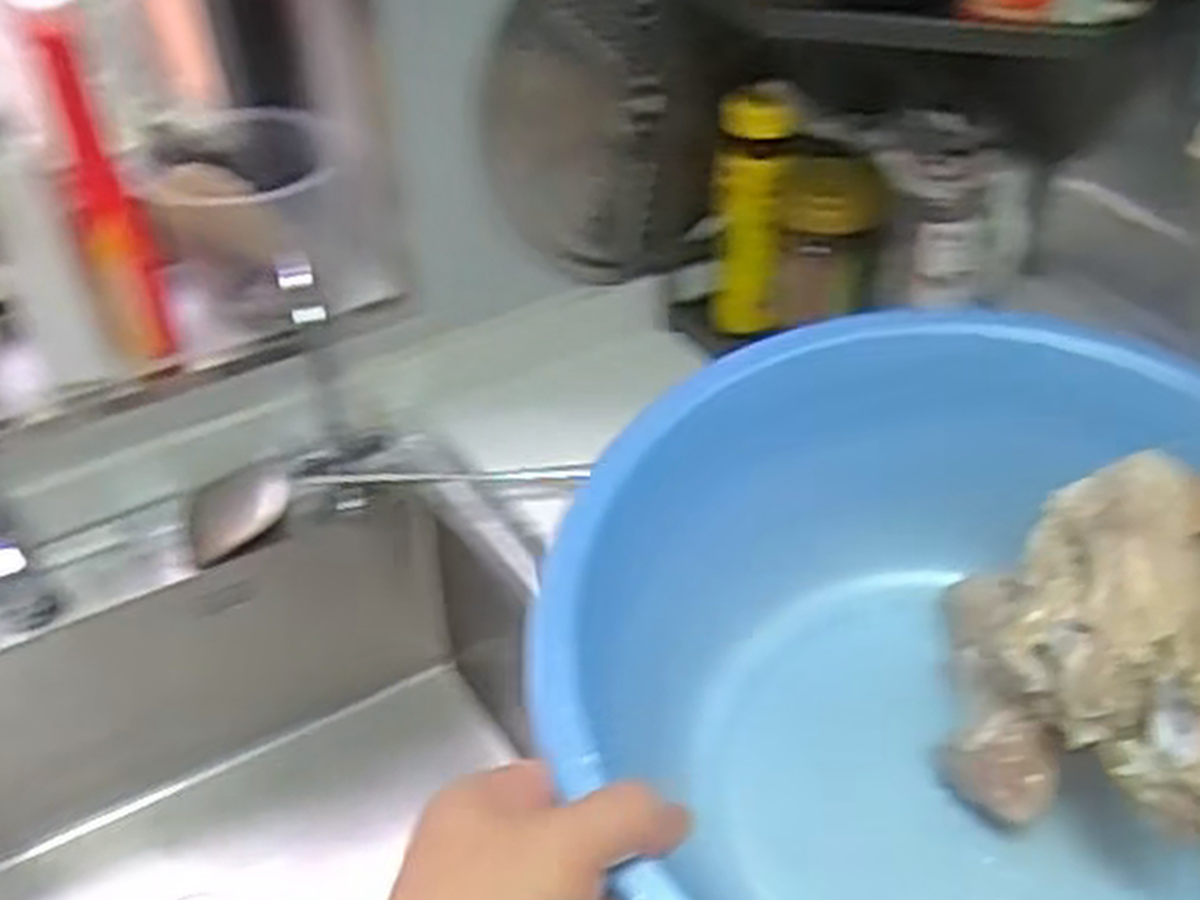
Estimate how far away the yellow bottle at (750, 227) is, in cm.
117.6
